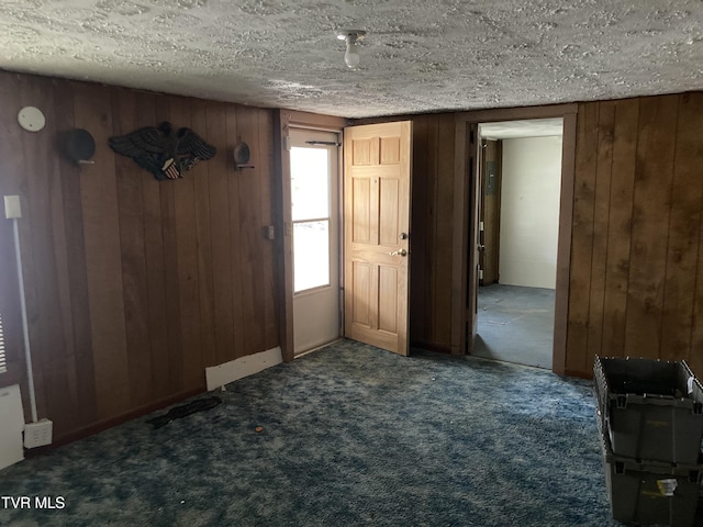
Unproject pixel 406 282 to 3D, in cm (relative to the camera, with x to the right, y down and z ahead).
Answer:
(49, 17, 464)

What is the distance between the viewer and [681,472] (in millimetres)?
2326

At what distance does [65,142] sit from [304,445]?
2243 mm

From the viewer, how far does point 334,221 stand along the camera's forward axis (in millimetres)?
5094

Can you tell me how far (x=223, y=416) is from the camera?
3.52 meters

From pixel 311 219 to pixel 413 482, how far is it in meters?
2.73

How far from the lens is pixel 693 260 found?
3646 millimetres

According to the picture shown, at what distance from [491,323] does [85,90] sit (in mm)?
4471

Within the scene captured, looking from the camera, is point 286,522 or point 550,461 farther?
point 550,461

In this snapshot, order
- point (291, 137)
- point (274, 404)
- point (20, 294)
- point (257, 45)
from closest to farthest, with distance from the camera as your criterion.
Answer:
point (257, 45)
point (20, 294)
point (274, 404)
point (291, 137)

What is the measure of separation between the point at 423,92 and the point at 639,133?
5.26 feet

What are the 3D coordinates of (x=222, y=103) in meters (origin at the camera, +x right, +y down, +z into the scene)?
(-0.96, -1.18, 3.88)

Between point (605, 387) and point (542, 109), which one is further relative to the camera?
point (542, 109)

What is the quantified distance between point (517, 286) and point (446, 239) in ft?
11.6

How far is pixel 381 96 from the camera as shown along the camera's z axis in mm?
3672

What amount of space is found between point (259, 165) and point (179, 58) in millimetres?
1777

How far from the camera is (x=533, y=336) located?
17.4 ft

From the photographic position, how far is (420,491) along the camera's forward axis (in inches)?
105

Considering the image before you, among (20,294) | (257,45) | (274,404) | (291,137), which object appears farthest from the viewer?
(291,137)

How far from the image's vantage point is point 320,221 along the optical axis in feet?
16.3

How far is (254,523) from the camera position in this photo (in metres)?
2.42

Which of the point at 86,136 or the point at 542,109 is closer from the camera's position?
the point at 86,136

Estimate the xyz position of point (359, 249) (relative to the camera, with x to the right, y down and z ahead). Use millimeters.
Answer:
(78, -131, 4984)
